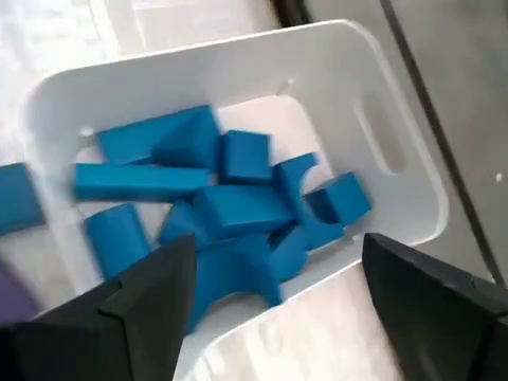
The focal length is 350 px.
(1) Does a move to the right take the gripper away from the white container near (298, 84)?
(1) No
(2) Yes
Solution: (1) No
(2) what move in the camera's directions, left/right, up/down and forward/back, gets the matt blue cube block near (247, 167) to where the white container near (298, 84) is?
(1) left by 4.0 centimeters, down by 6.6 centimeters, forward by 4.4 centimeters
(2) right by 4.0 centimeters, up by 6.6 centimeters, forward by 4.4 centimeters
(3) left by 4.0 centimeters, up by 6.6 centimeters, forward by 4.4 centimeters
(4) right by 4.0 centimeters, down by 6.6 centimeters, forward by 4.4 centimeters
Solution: (2) right by 4.0 centimeters, up by 6.6 centimeters, forward by 4.4 centimeters
